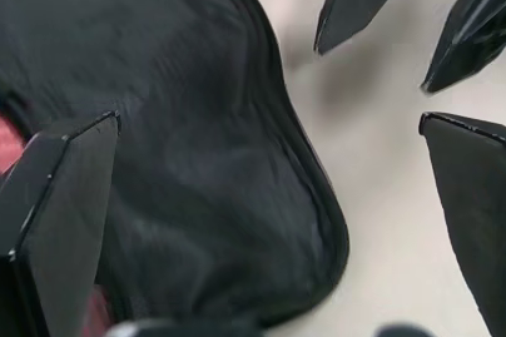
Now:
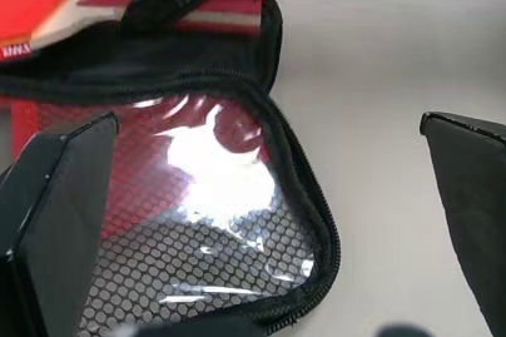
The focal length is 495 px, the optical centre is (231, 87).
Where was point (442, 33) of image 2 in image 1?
out of view
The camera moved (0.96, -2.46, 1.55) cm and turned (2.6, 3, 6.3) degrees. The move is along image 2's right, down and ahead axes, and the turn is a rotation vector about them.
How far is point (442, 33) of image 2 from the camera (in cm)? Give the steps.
Match in image 1: out of view, so can't triangulate
Estimated depth ≈ 29.2 cm
